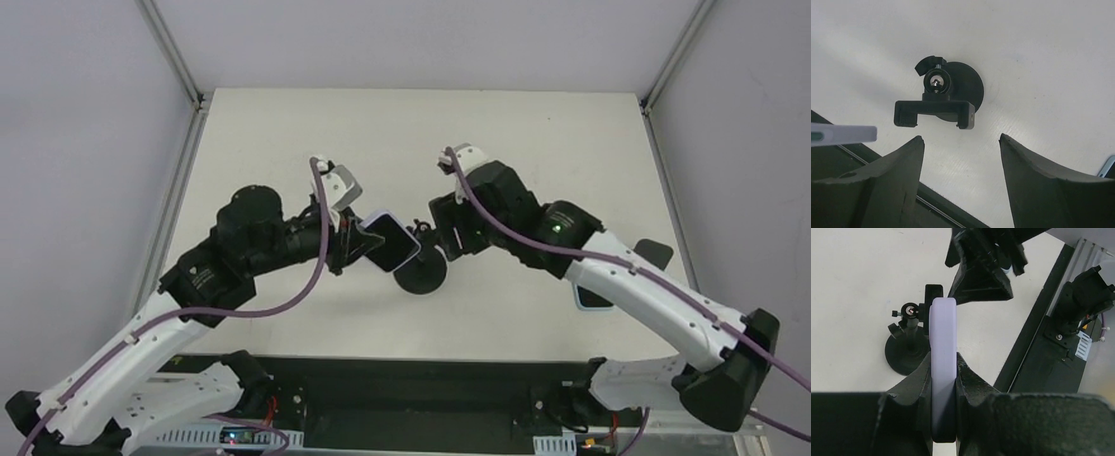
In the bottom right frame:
1. Give me the range from the camera to the phone located at (943, 334). (in cm)
about 10 cm
2. Work out how long the phone located at (943, 334) is. (in cm)
about 7 cm
